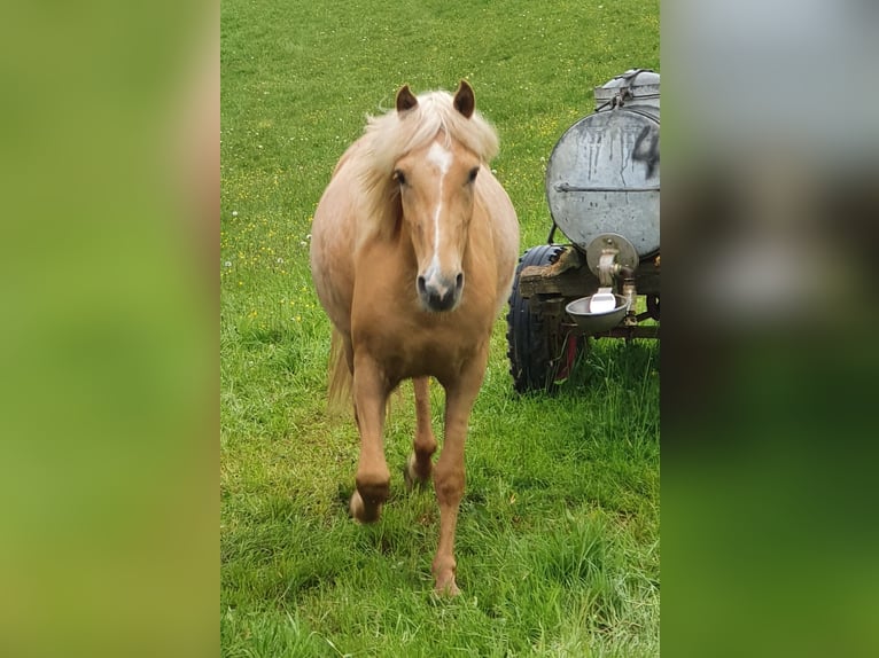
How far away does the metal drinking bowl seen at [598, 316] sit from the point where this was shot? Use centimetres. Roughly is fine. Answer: 423 centimetres
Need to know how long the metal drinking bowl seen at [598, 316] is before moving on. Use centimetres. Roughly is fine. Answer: 22 centimetres
